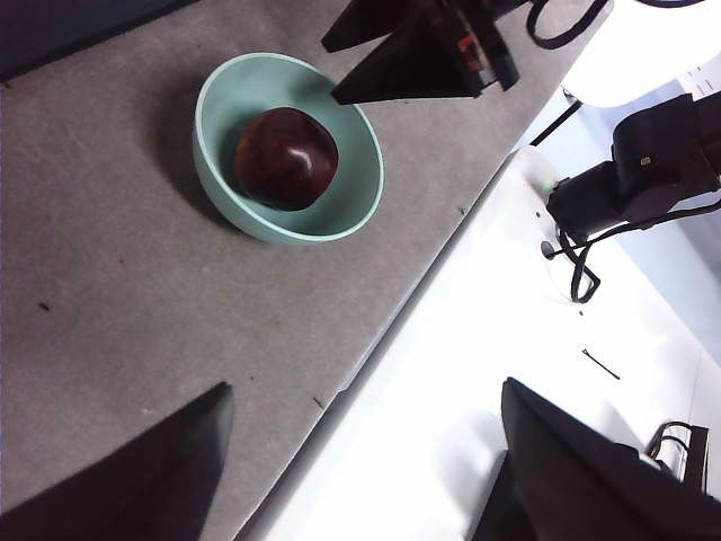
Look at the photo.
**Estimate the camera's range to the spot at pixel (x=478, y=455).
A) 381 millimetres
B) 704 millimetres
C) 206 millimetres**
A

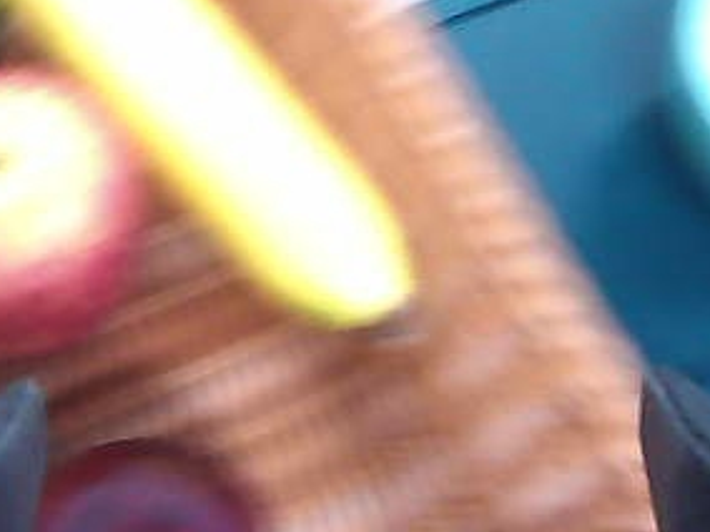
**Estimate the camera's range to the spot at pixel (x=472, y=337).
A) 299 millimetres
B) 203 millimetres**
A

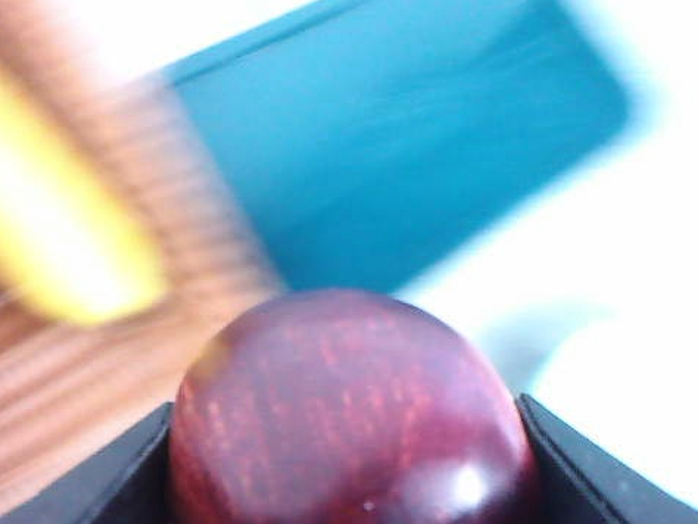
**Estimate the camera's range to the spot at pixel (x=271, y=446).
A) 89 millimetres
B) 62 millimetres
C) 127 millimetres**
A

